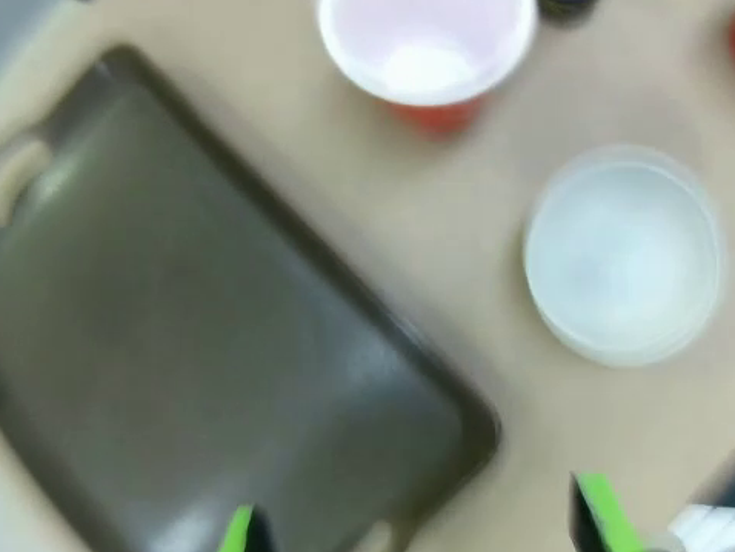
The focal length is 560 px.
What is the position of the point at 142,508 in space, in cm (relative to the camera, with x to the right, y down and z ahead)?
(-15.3, 15.5, 33.4)

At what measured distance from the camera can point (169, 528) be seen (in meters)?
0.333

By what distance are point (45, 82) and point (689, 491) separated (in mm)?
534

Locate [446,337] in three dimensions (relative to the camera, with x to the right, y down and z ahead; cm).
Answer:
(4.7, 3.7, 33.0)

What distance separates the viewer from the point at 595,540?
0.100 m

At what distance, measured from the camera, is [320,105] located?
1.090ft

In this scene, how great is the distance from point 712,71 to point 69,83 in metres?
0.455

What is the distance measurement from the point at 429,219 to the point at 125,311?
19.9 cm

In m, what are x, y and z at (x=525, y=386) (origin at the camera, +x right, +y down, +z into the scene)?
(0.097, 0.068, 0.330)

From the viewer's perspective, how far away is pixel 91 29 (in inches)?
13.20

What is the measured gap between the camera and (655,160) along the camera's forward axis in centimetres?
33.2

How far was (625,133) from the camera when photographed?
13.09 inches

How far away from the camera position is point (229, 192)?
32.9 centimetres

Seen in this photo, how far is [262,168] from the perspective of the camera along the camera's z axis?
13.03 inches

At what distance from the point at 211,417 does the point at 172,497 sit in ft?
0.214

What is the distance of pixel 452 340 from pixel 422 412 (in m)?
0.047

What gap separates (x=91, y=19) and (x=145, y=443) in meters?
0.296

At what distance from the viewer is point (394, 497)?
1.076ft
